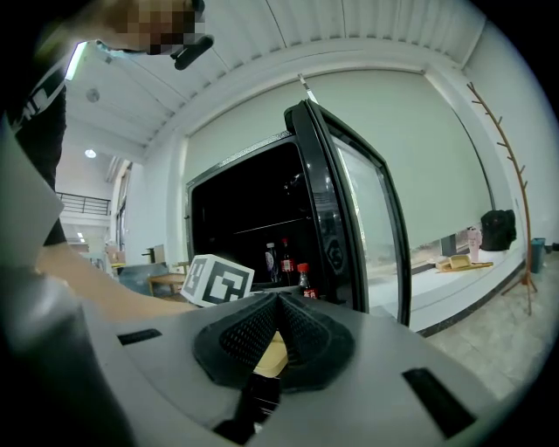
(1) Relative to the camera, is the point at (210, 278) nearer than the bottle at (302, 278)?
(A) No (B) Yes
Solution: B
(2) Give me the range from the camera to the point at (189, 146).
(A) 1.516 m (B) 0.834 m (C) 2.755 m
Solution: A
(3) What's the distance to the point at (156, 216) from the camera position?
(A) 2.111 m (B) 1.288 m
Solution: B
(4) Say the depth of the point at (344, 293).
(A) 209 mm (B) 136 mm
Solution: B
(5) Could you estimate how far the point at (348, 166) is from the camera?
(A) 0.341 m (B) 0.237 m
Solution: B
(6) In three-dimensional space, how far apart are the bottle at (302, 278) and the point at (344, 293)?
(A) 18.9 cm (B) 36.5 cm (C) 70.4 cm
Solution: A
